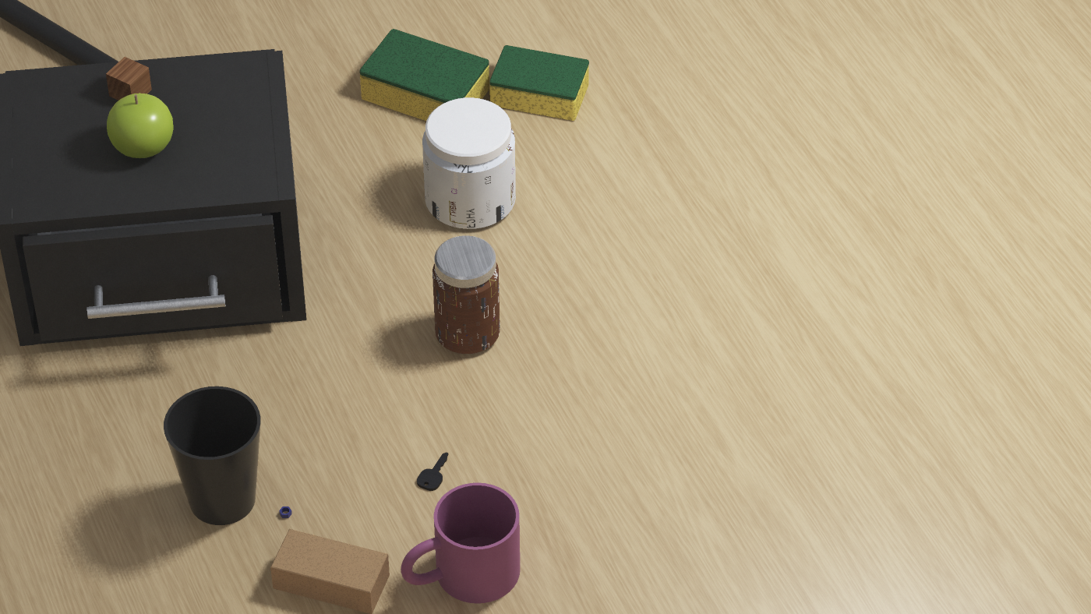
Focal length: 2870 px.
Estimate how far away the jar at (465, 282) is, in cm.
277.3
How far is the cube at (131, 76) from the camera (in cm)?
267.0
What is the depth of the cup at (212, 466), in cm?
255.8
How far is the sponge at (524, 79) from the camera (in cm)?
290.0
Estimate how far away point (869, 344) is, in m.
2.703
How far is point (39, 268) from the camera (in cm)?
261.7
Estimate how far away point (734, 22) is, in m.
3.016
